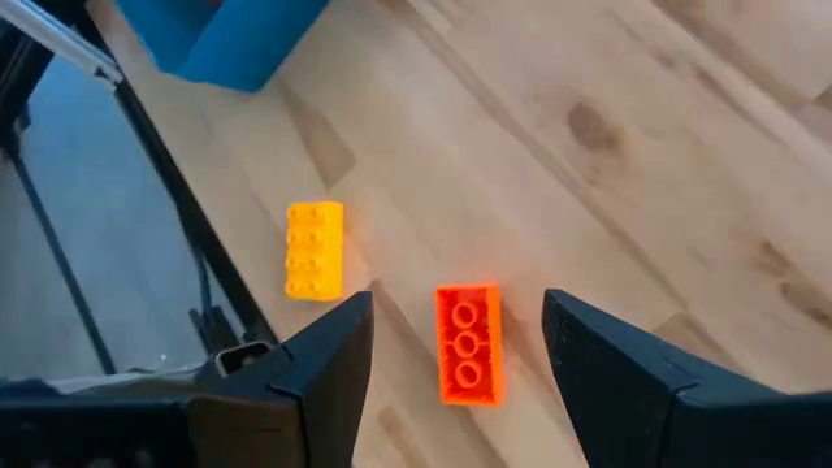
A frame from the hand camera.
1. If a sheet were pulled sideways across the picture so it covered the yellow block @ (x=315, y=250) before the orange-red block @ (x=469, y=345), which side would it come from, left or right? Return JSON.
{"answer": "left"}
2. From the camera, which is not to the right of the other, the yellow block @ (x=315, y=250) or the orange-red block @ (x=469, y=345)? Return JSON.
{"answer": "the yellow block"}
3. Moving your eyes upward from the bottom of the picture, which do you hit first: the yellow block @ (x=315, y=250) or the orange-red block @ (x=469, y=345)? Return JSON.
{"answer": "the orange-red block"}
